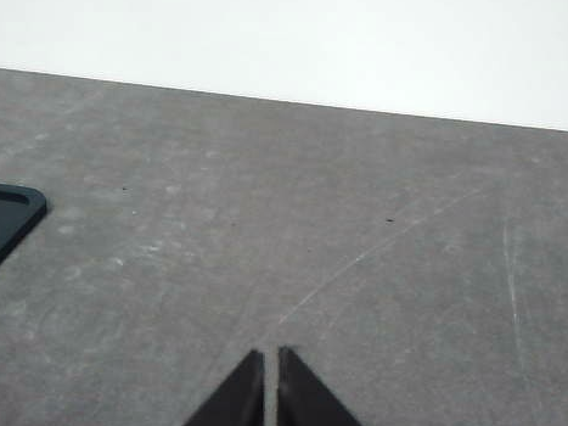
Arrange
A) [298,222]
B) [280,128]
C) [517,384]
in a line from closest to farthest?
1. [517,384]
2. [298,222]
3. [280,128]

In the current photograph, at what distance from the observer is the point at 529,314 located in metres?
0.367

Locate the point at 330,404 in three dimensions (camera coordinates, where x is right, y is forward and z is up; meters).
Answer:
(0.008, 0.095, -0.034)

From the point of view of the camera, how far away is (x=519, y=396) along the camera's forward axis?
30.1 cm

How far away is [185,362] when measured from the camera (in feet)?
0.975

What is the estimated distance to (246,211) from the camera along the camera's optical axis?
0.451 metres

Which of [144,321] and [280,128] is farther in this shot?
[280,128]

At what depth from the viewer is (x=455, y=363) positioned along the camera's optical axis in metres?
0.318

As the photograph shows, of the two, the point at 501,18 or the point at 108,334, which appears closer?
the point at 108,334

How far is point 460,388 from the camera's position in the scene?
301 millimetres

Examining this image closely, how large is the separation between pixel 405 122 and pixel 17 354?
52.6 cm

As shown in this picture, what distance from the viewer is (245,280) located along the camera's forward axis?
0.368 m

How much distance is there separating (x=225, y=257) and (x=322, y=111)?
0.355 meters

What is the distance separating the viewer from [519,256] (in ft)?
1.419

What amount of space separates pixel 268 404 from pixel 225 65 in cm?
62.5

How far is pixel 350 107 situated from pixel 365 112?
0.068 ft

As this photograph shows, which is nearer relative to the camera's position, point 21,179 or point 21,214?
point 21,214

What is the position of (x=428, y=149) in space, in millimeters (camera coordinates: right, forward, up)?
(160, 616, 70)

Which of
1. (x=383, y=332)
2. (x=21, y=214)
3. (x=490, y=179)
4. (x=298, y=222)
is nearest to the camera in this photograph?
(x=383, y=332)

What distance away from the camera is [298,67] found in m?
0.694

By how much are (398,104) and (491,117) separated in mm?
118

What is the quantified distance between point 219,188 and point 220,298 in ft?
0.511

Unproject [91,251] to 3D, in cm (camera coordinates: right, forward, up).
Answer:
(-13.4, 38.0, -2.7)
